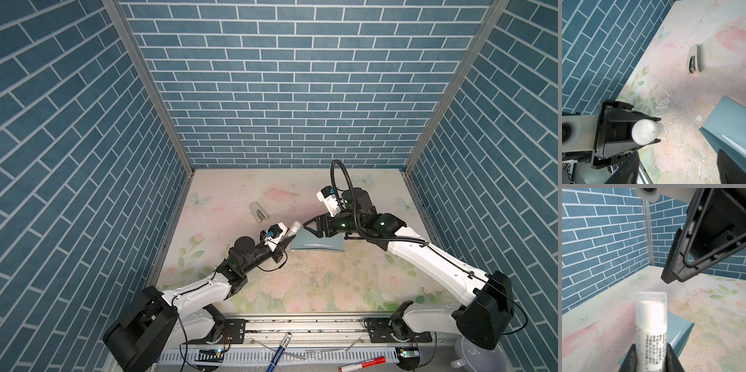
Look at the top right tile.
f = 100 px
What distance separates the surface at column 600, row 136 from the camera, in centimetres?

Roughly 18 cm.

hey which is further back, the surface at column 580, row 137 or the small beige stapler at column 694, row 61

The small beige stapler at column 694, row 61.

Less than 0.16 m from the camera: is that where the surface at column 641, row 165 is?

No.

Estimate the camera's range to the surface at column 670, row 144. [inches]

Roughly 13 in.

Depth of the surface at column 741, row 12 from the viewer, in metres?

Roughly 0.32 m.

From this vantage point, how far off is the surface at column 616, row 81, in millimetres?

Roughly 702 mm.

